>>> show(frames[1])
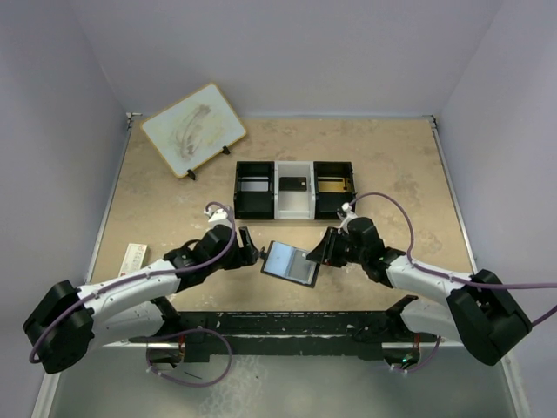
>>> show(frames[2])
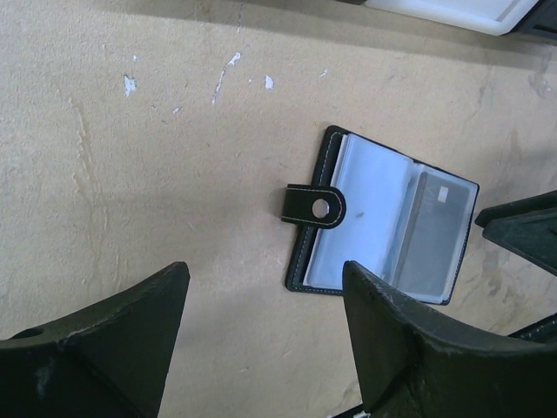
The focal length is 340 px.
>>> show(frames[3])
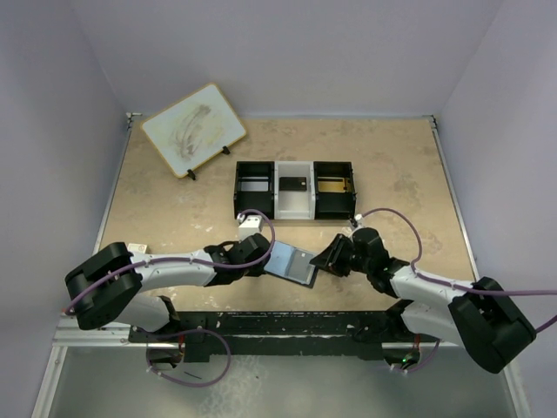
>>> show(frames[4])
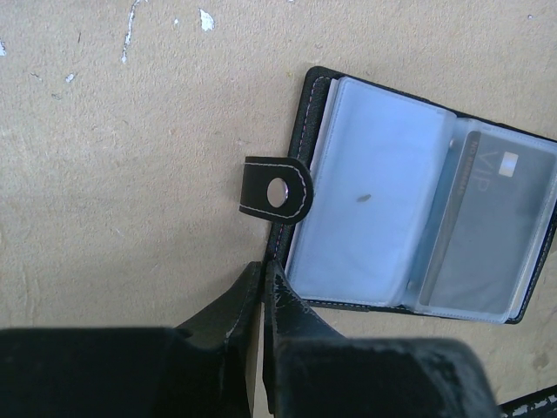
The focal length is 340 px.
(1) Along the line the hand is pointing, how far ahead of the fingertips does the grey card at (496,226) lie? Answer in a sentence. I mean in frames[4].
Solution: Moving straight along its axis, the tool tip reaches the level of the grey card at (496,226) after 2.4 cm.
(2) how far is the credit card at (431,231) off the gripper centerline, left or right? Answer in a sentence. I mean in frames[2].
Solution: With respect to the gripper tips, the lateral displacement of the credit card at (431,231) is 11.6 cm to the right.
